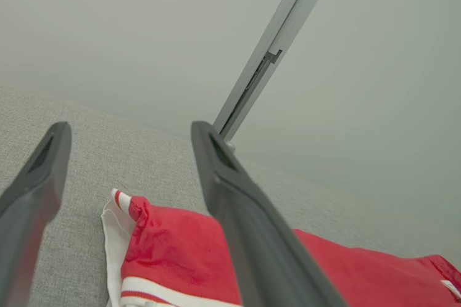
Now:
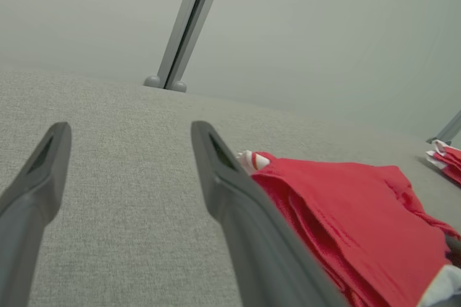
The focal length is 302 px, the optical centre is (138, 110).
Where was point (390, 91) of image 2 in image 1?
[447, 186]
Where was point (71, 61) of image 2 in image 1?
[132, 108]
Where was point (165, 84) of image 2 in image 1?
hidden
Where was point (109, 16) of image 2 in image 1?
[174, 74]
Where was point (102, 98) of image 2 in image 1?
[172, 152]
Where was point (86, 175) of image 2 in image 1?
hidden
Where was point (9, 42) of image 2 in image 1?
[83, 83]
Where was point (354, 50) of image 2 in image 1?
[411, 138]
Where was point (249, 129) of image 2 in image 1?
[301, 203]
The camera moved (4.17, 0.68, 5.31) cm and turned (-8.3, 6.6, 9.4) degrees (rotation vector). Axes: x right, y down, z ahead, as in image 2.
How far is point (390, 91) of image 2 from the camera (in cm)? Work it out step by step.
In image 1: (447, 186)
Lens distortion: too large to triangulate
Depth ≈ 85.7 cm
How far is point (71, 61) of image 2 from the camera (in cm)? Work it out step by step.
In image 1: (132, 108)
Lens distortion: small
Without the rotation = (132, 108) rotated by (8.3, -6.6, -9.4) degrees = (93, 68)
Parallax in x = 93 - 71 = 22 px
Pixels from centre = 93 - 138 = -45 px
Depth = (focal length × move right - pixels from centre × move ahead) / parallax = (302 × 4.17 - (-45) × 5.31) / 22 = (1259.34 - (-238.95)) / 22 = 1498.29 / 22 = 68.1 cm
